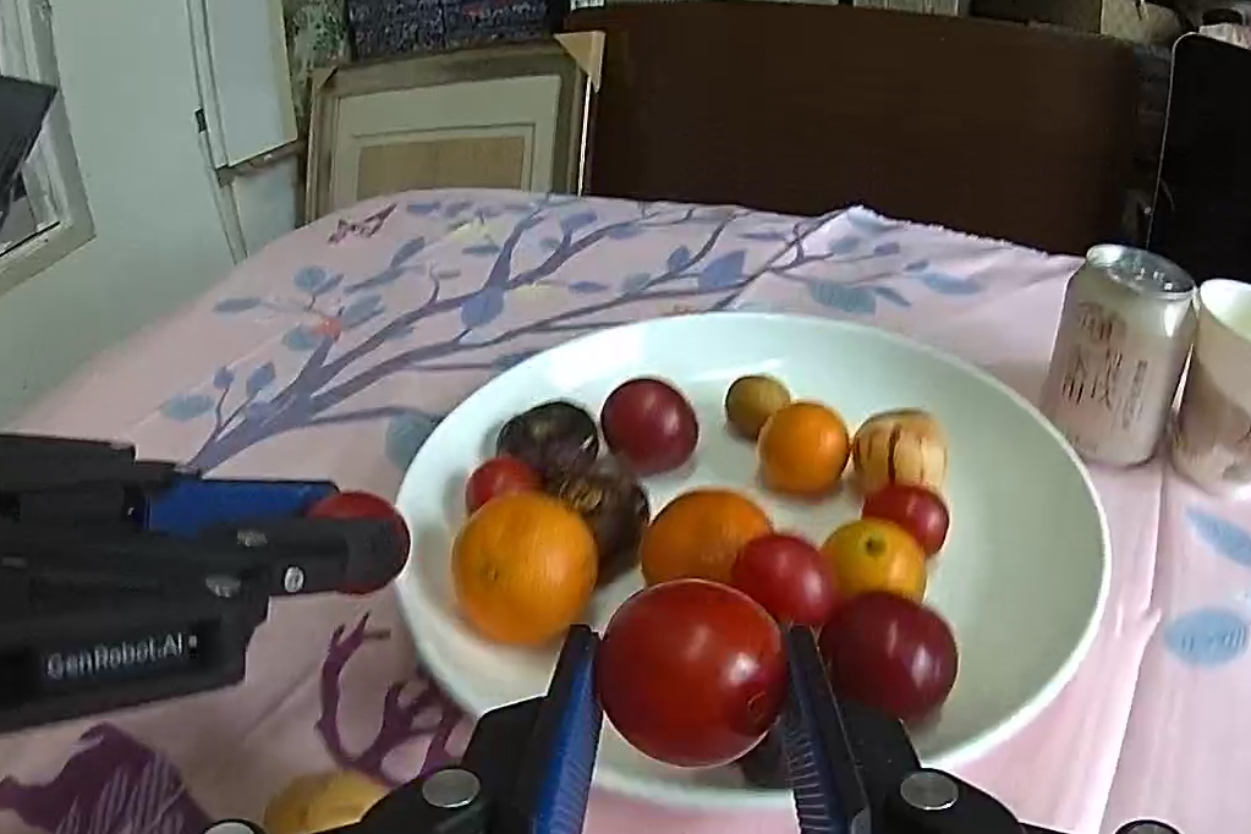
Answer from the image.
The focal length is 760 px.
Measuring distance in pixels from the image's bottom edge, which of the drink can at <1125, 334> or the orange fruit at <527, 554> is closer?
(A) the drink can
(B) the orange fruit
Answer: B
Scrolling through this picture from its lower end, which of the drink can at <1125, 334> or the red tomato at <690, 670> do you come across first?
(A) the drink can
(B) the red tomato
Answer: B
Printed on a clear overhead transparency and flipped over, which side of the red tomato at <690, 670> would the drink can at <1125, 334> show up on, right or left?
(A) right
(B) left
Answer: B
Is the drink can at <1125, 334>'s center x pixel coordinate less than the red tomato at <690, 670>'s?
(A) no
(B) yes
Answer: A
